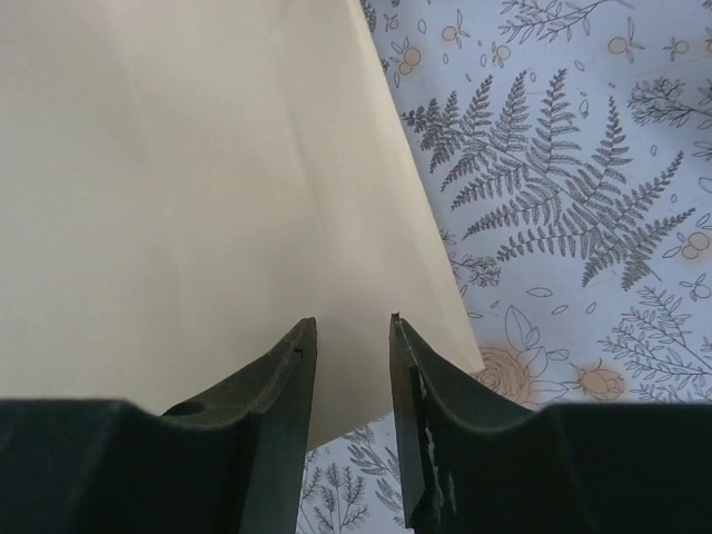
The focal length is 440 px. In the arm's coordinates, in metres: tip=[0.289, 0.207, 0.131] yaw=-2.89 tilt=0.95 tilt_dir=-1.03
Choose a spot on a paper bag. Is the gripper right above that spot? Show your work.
Paper bag: at (211, 184)
Where the gripper would land: (429, 308)
Error right in the image ≈ -0.094 m
Error up in the image ≈ 0.064 m
Image right, in the arm's axes = (cos(yaw), sin(yaw)) = (cos(-2.89), sin(-2.89)) = (-0.969, -0.249)
Image up, in the arm's axes = (-sin(yaw), cos(yaw)) = (0.249, -0.969)
Move = error right × image right + error up × image up = -0.094 × (-0.969, -0.249) + 0.064 × (0.249, -0.969) = (0.107, -0.039) m
Target = tip + move = (0.289, 0.207) + (0.107, -0.039) = (0.396, 0.168) m
Length of the move = √(0.107² + (-0.039)²) = 0.114 m
Lined up (within 0.02 m)? 0.114 ≥ 0.02, so no
